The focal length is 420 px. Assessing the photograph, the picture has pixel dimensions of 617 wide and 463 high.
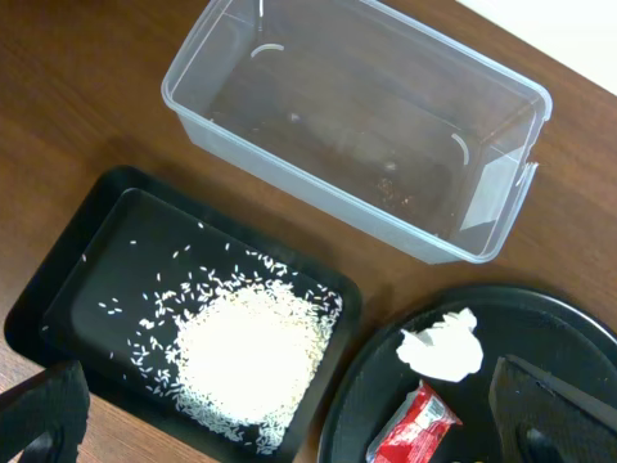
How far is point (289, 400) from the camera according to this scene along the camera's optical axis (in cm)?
39.1

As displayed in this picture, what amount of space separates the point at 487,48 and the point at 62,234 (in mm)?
518

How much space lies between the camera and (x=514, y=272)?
1.495 ft

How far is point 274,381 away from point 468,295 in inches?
8.38

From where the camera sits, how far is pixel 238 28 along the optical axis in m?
0.423

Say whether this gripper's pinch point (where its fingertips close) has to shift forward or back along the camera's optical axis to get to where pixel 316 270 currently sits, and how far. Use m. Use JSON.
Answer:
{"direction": "forward", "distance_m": 0.318}

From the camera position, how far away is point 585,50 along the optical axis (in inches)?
19.74

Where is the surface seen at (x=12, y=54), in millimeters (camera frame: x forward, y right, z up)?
(431, -317, 189)

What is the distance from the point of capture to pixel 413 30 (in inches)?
15.30

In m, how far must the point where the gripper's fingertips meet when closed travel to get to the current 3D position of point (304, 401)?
0.321

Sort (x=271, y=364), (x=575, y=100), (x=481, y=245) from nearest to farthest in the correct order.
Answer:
1. (x=481, y=245)
2. (x=271, y=364)
3. (x=575, y=100)

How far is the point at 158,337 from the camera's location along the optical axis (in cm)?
38.8

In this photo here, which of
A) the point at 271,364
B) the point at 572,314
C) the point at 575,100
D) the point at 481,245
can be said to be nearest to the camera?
the point at 481,245

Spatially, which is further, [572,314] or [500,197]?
[572,314]

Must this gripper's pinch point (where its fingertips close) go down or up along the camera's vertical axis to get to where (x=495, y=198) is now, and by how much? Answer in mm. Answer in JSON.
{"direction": "up", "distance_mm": 64}

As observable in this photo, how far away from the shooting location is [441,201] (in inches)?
18.19

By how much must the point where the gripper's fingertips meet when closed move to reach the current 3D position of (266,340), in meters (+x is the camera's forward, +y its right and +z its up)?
(0.305, -0.036, -0.071)

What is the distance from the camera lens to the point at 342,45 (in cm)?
44.8

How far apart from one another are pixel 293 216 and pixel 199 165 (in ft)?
0.368

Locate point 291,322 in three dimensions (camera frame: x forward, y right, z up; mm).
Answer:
(407, -17, -89)

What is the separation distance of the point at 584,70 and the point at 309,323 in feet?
1.508

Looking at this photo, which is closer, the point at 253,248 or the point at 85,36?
the point at 253,248

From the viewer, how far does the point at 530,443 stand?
84 mm

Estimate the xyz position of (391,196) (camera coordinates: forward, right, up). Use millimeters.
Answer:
(455, 89, 38)

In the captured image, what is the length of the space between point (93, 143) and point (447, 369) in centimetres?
41.6

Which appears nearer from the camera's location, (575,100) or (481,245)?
(481,245)

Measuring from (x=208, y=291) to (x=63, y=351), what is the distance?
5.60 inches
